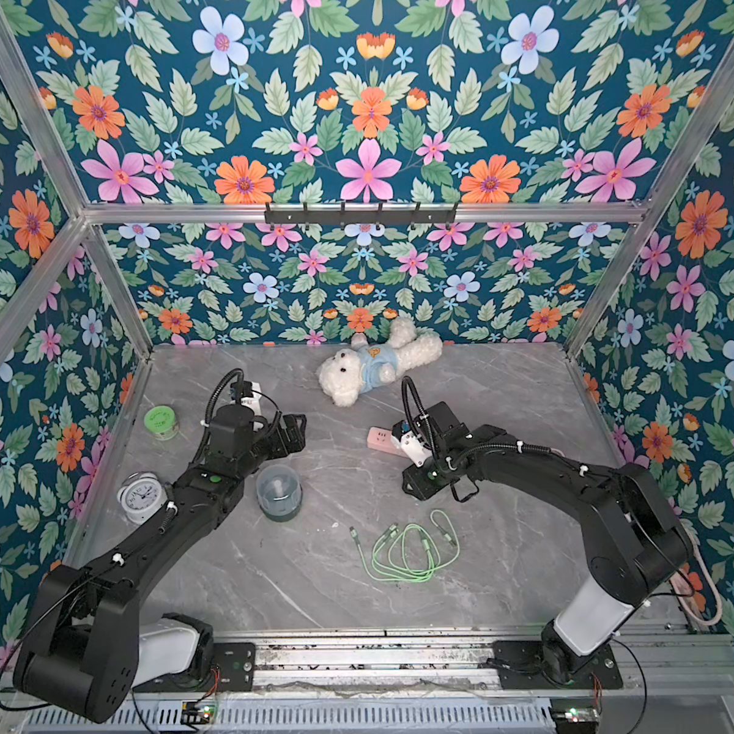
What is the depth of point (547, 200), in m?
0.946
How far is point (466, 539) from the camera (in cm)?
89.5
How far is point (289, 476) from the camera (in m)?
0.889
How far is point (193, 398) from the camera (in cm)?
113.5
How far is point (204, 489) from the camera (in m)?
0.612
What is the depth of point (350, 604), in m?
0.818
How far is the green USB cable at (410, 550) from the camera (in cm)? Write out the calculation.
Edge pixels: (359, 560), (461, 540)
Real size ≈ 20.0 cm
Apparent size = √((461 − 359)² + (560 − 540)²) = 104 px
Focal length ≈ 450 px
Depth = focal length × real size / apparent size = 450 × 20.0 / 104 = 86.5 cm
